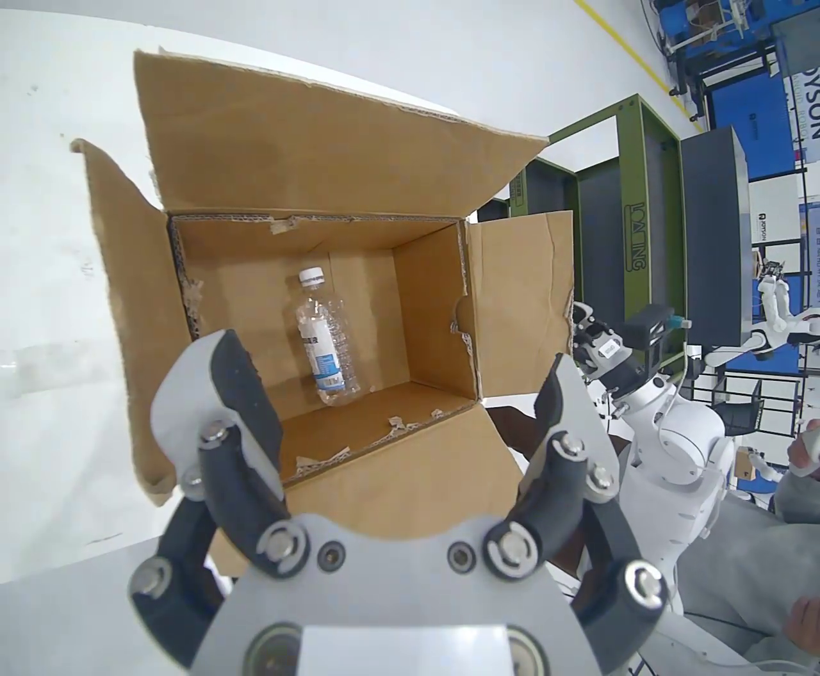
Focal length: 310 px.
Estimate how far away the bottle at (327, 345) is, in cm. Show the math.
Physical size ≈ 18.3 cm
Opposite edges: (308, 269), (343, 405)
Apparent size = √((343 - 308)² + (405 - 269)²) = 140 px
Distance = focal length × physical size / apparent size = 310 × 18.3 / 140 = 40.5 cm
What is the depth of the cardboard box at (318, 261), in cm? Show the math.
Physical size ≈ 29.4 cm
Opposite edges: (284, 479), (345, 91)
Apparent size = √((345 - 284)² + (479 - 91)²) = 393 px
Distance = focal length × physical size / apparent size = 310 × 29.4 / 393 = 23.2 cm
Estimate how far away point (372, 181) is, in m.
0.249
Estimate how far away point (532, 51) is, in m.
1.655
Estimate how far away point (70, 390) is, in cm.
29.7
